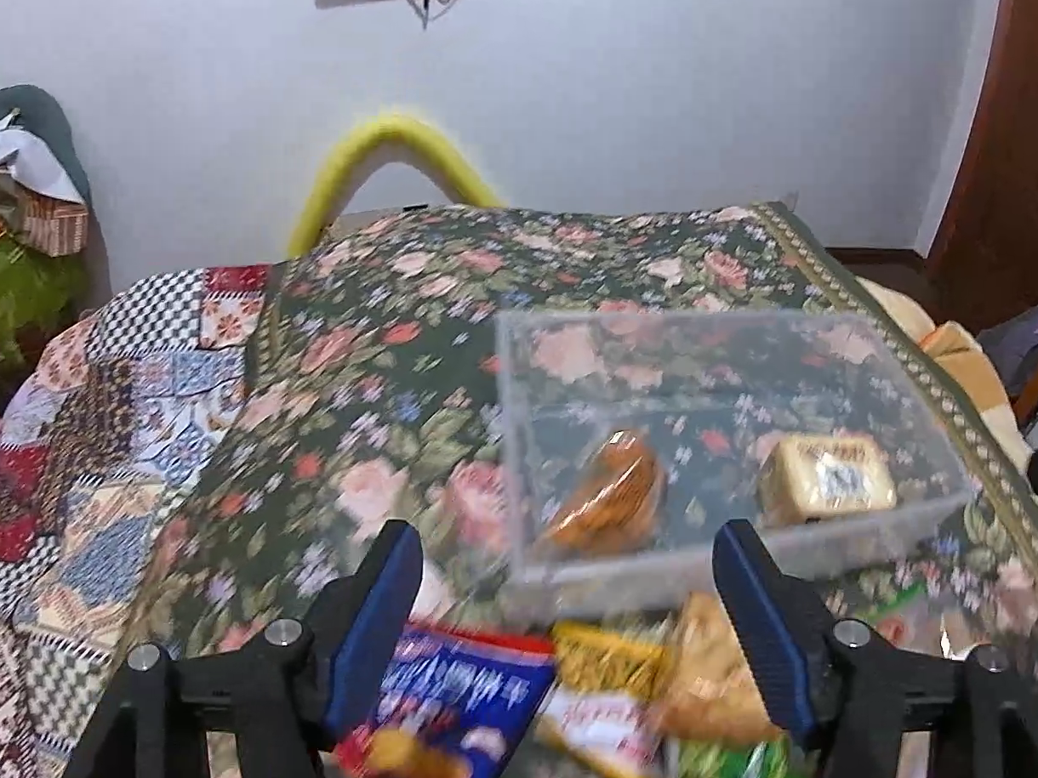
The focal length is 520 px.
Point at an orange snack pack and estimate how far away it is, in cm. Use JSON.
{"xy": [613, 494], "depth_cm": 24.3}
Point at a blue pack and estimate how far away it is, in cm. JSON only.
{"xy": [449, 703], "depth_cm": 18.5}
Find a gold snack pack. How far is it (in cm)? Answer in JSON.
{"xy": [829, 482], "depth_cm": 26.7}
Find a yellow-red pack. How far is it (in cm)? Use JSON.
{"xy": [608, 694], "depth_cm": 20.1}
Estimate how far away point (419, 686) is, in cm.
18.8
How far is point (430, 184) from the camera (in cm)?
127.3
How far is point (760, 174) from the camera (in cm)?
153.9
